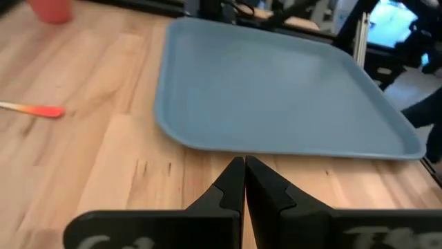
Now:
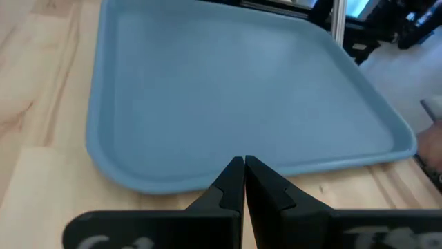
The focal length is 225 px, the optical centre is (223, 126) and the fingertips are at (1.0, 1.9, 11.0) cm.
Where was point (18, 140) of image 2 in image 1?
[109, 109]
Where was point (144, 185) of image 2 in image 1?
[190, 139]
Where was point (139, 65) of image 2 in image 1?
[192, 70]
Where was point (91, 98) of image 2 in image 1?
[157, 88]
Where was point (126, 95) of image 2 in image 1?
[181, 88]
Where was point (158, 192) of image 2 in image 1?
[198, 147]
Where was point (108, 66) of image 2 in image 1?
[170, 68]
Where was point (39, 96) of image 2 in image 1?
[123, 83]
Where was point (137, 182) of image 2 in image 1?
[185, 140]
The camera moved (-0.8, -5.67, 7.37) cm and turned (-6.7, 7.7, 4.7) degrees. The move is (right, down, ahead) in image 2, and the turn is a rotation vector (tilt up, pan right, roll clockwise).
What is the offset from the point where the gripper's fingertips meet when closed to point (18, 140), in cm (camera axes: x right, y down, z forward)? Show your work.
In image 1: (109, 109)
Lens distortion: small
With the camera's turn undone = (109, 109) rotated by (6.7, -7.7, -4.7) degrees = (64, 91)
Shift in y = 91 - 140 = -49 px
Pixels from centre = 91 - 126 = -35 px
Depth = (focal length * move down - pixels from centre * move ahead) / shift = (225 * (-5.67) - (-35) * 7.37) / (-49) = (-1275.75 - (-257.95)) / (-49) = -1017.8 / (-49) = 20.8 cm
Right of the camera: about -19.3 cm
Down from the camera: about 1.2 cm
From the fingertips = (right, down, depth) - fingertips = (-19.3, 1.2, 20.8) - (1.0, 1.9, 11.0) = (-20.3, -0.7, 9.8) cm
If I closed now, would that point be between the fingertips? no
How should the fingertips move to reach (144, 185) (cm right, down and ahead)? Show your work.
In image 1: (190, 139)
Lens distortion: small
With the camera's turn undone = (190, 139) rotated by (6.7, -7.7, -4.7) degrees = (158, 117)
Shift in y = 117 - 185 = -68 px
Pixels from centre = 117 - 126 = -9 px
Depth = (focal length * move down - pixels from centre * move ahead) / shift = (225 * (-5.67) - (-9) * 7.37) / (-68) = (-1275.75 - (-66.33)) / (-68) = -1209.42 / (-68) = 17.8 cm
Right of the camera = (x - centre x) * depth / focal length = (144 - 223) * 17.8 / 225 = -6.2 cm
Down from the camera = (y - centre y) * depth / focal length = (185 - 126) * 17.8 / 225 = 4.7 cm
From the fingertips = (right, down, depth) - fingertips = (-6.2, 4.7, 17.8) - (1.0, 1.9, 11.0) = (-7.2, 2.8, 6.8) cm
If I closed now, would that point be between the fingertips? no
